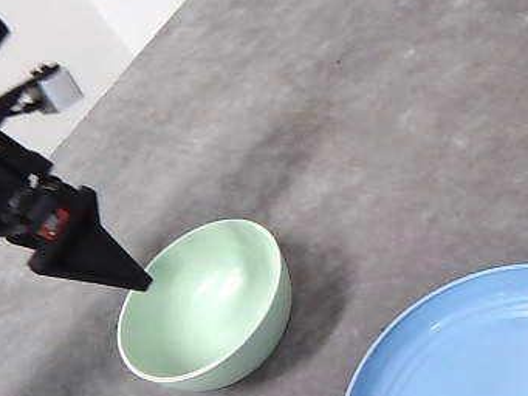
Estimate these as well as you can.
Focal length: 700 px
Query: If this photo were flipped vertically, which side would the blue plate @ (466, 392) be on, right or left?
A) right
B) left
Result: A)
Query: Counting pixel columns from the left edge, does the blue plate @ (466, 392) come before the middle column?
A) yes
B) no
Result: B)
